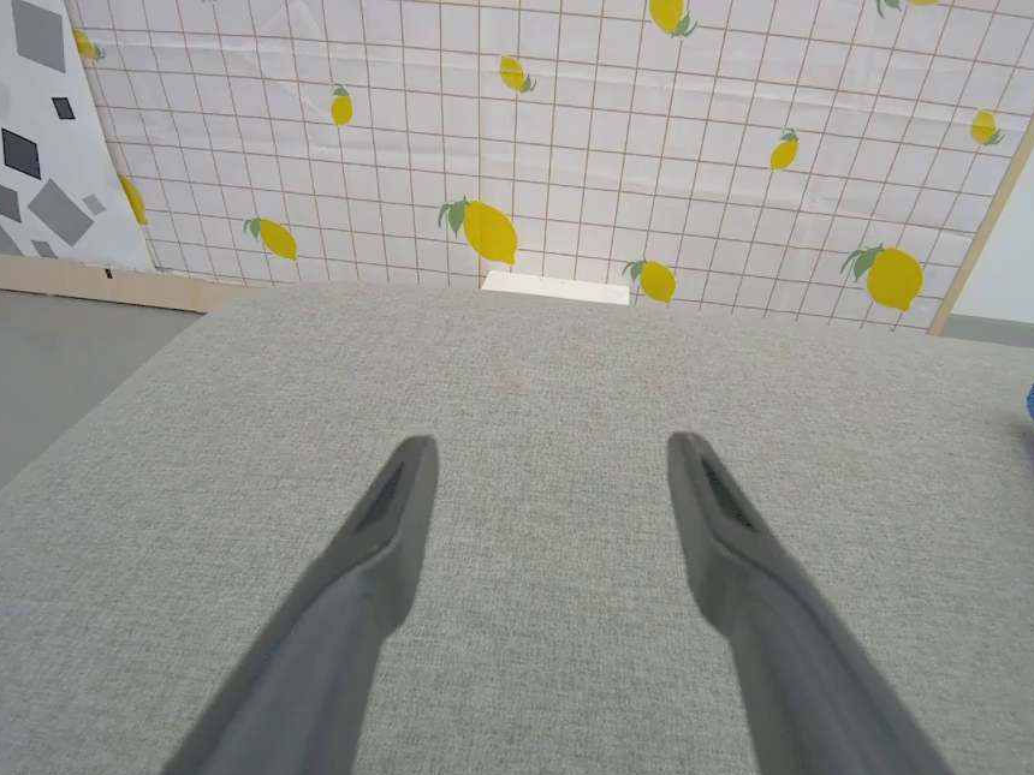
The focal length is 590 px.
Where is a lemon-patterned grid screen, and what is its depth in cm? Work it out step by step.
Pixel: (544, 144)
Endpoints: (114, 165), (1021, 165)
Apparent span = 1021 − 114 = 907 px
Physical span ≈ 129.1 cm
Depth = focal length × physical span / apparent span = 590 × 129.1 / 907 = 84.0 cm
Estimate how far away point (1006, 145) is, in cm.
72.4
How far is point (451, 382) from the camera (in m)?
0.312
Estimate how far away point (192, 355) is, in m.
0.344
